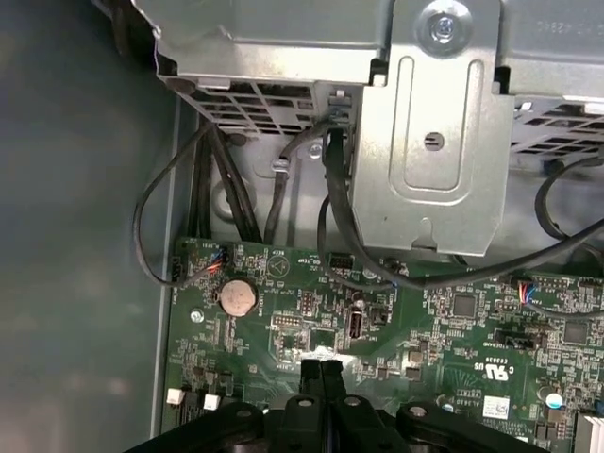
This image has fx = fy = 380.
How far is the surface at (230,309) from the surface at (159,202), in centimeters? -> 6.8 cm
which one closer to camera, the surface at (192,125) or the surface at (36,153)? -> the surface at (36,153)
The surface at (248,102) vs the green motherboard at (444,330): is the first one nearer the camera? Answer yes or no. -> yes
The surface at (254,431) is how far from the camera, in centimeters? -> 10.1 cm
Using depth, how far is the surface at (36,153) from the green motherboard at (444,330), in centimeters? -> 19.7 cm
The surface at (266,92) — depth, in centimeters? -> 14.3 cm
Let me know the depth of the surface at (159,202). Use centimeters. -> 19.5 cm
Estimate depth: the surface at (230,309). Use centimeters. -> 20.5 cm
